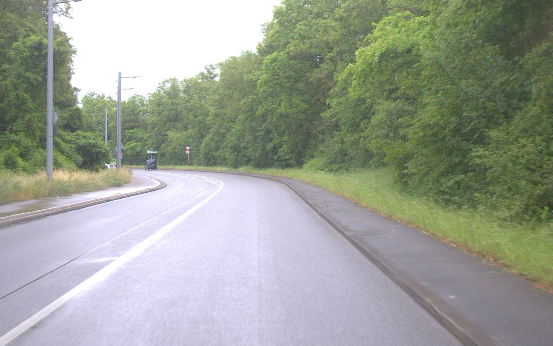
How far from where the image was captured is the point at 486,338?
7765mm

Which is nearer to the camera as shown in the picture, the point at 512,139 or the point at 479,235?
the point at 479,235

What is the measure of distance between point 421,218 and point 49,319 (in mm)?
11534

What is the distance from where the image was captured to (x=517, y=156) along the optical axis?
66.7 feet

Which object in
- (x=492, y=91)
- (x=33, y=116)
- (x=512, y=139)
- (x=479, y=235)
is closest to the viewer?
(x=479, y=235)

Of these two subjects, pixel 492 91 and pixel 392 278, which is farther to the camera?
pixel 492 91

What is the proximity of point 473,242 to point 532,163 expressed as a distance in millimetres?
5833

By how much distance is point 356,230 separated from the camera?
18901mm

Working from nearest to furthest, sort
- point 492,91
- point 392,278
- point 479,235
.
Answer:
point 392,278 → point 479,235 → point 492,91

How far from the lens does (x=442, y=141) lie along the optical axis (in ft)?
86.6

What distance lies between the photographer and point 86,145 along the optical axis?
217ft

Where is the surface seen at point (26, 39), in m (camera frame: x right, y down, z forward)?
(-16.99, -8.84, 67.66)

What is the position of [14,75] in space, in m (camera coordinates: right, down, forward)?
(-18.16, -6.55, 68.98)

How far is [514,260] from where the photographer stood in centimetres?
1228

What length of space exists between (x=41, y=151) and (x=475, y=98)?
40502 millimetres

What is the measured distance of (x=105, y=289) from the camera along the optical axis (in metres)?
11.4

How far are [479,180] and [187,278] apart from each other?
43.5ft

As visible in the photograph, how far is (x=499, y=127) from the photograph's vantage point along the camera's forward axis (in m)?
23.5

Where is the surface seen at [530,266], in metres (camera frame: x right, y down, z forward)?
(2.98, 1.12, 11.51)

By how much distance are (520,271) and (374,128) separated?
3737 cm

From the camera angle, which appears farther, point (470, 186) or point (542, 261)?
point (470, 186)

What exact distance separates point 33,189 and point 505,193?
21.3 metres

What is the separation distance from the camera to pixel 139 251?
16261mm
